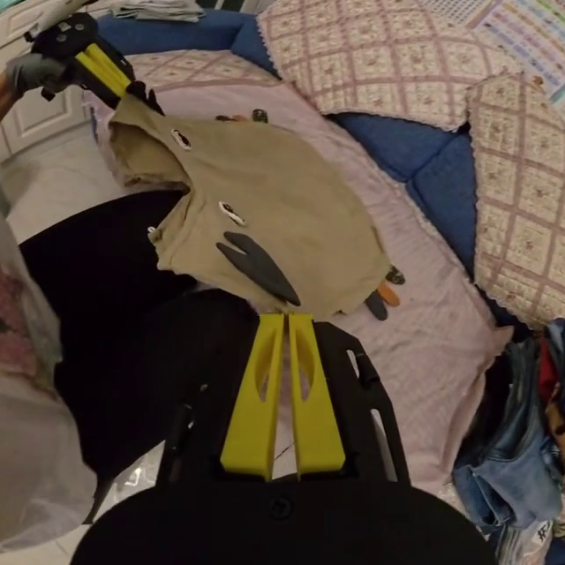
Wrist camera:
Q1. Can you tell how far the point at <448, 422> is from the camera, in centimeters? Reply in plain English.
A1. In camera coordinates, the point at <448, 422> has a depth of 41.2 centimeters.

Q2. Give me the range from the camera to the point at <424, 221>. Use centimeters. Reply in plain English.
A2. The distance from the camera to the point at <424, 221> is 72.1 centimeters.

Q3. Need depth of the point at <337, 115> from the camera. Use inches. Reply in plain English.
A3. From the lens, the point at <337, 115> is about 30.5 inches away.

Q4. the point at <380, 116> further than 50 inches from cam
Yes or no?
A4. No.

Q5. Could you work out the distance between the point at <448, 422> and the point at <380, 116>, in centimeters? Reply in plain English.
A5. The direct distance between the point at <448, 422> and the point at <380, 116> works out to 89.7 centimeters.

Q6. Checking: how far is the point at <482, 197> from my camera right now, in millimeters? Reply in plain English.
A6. From the viewpoint of this photo, the point at <482, 197> is 561 millimeters away.

